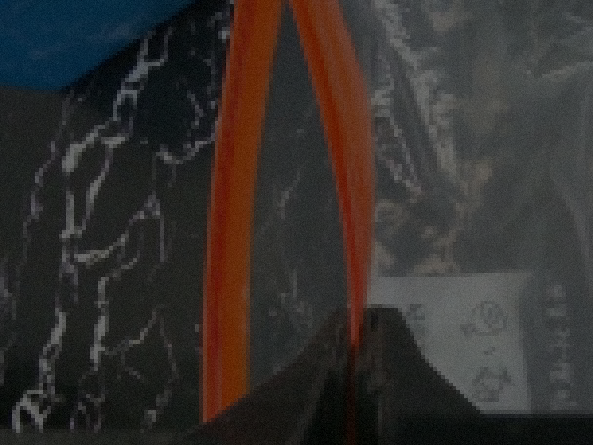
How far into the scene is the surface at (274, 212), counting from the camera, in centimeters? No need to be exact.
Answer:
The surface at (274, 212) sits about 38 cm away.
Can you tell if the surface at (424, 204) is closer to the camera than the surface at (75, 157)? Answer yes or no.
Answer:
Yes.
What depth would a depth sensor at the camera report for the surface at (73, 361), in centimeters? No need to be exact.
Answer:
I'd estimate 44 cm.
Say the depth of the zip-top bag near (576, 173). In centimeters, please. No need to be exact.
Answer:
It's about 31 cm away.
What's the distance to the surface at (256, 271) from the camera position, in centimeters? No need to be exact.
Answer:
Estimated at 39 cm.
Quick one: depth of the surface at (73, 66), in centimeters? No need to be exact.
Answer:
Depth: 43 cm.
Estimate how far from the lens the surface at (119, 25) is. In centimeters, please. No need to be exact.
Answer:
Around 41 cm.
